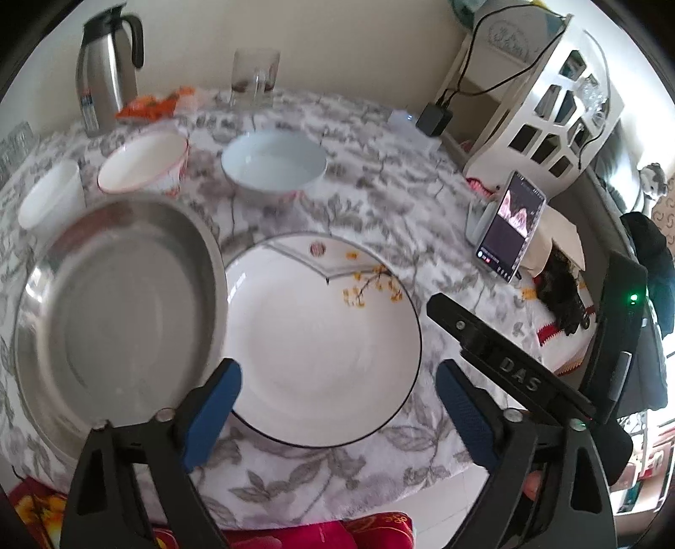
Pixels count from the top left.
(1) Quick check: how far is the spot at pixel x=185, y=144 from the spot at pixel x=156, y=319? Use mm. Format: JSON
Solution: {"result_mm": 190}
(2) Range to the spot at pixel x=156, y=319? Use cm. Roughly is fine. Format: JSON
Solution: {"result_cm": 17}
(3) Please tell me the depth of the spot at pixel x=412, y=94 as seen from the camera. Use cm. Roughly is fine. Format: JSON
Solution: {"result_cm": 51}
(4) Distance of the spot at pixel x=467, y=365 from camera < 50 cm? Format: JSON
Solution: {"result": true}
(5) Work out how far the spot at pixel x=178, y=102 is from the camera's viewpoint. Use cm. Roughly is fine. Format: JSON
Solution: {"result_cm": 29}
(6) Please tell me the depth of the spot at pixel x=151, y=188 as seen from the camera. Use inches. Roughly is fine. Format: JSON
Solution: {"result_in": 7}
